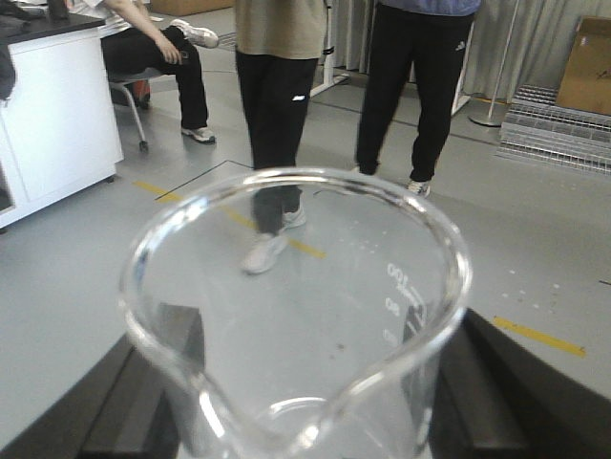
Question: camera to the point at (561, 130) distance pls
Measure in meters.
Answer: 2.847 meters

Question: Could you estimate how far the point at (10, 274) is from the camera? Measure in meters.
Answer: 1.798 meters

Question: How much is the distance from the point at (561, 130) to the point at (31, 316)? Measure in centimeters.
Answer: 288.4 centimeters

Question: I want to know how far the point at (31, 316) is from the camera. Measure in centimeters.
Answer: 161.2 centimeters

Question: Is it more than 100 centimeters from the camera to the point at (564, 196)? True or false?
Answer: true

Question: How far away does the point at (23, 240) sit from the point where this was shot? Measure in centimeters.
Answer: 199.1 centimeters

